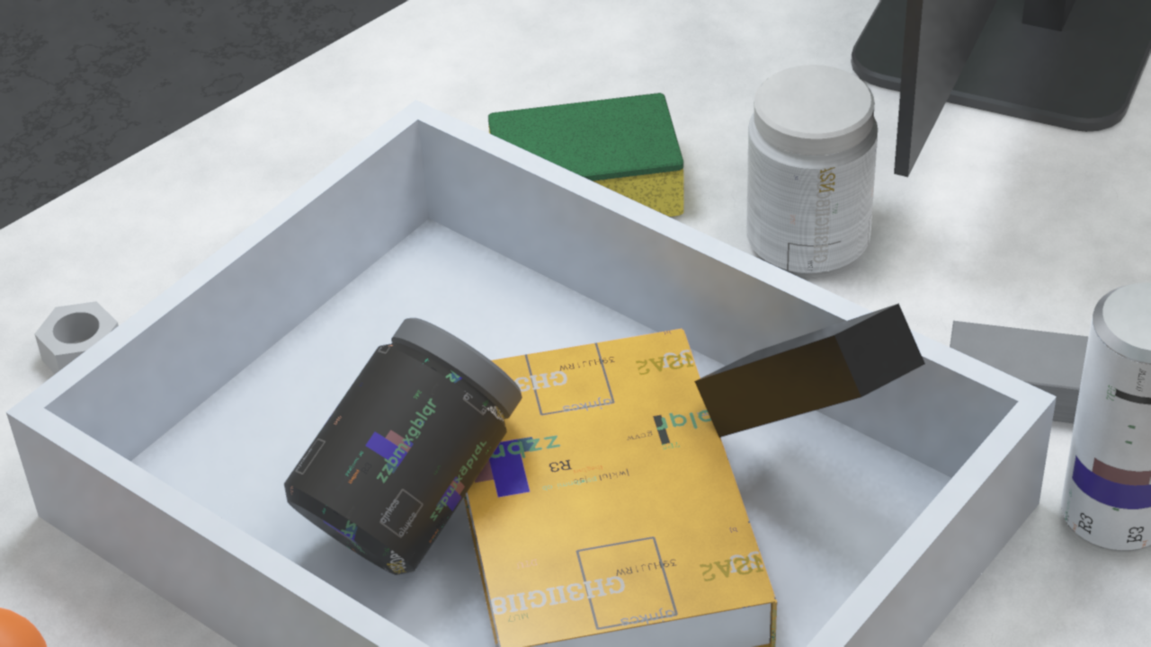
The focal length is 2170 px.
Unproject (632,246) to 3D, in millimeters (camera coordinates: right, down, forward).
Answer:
(30, -40, 1141)

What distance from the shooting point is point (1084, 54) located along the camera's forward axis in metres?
1.324

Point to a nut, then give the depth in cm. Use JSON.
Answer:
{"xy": [71, 331], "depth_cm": 118.1}

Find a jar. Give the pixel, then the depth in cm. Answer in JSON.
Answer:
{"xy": [404, 446], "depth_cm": 100.4}

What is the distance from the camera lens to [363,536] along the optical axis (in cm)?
99.8

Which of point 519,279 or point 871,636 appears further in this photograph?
point 519,279

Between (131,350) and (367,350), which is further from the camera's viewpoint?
(367,350)

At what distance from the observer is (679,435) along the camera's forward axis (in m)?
1.067

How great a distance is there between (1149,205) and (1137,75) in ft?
0.364

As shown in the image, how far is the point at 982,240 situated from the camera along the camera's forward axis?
1.218 m

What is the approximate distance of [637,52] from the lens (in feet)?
4.463

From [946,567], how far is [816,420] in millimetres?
146

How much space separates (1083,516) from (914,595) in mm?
119

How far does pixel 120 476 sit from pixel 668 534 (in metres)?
0.256

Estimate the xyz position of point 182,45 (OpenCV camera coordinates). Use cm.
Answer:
(-49.0, -34.7, 270.9)

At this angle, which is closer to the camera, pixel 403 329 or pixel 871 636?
pixel 871 636

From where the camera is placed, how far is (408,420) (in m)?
1.006

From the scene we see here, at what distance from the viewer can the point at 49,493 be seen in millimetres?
1067

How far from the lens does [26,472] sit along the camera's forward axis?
1070 mm
